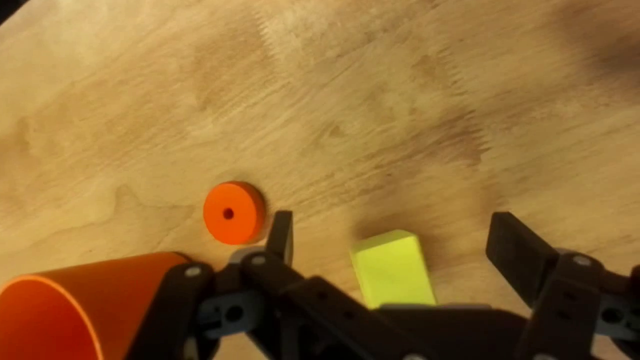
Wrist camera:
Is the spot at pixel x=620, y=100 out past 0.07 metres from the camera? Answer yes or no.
yes

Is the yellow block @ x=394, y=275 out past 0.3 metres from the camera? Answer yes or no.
no

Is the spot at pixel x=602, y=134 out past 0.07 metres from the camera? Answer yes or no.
yes

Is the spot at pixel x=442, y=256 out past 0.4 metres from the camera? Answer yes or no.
no

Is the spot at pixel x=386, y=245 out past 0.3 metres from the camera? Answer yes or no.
no

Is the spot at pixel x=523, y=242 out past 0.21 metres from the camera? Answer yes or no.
no

